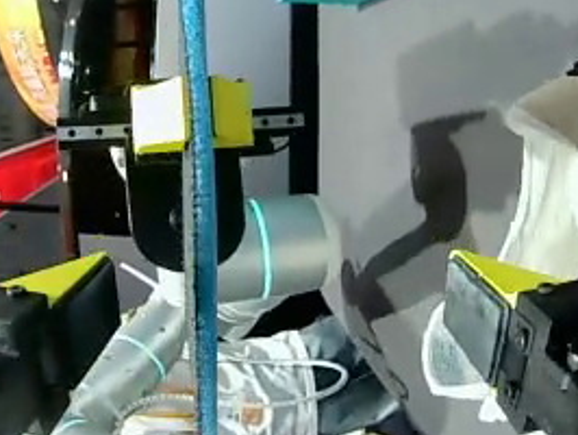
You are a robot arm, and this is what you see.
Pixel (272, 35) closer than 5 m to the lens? yes
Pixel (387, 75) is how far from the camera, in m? It's about 0.64 m away.
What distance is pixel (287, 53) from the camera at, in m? Close to 2.61 m.
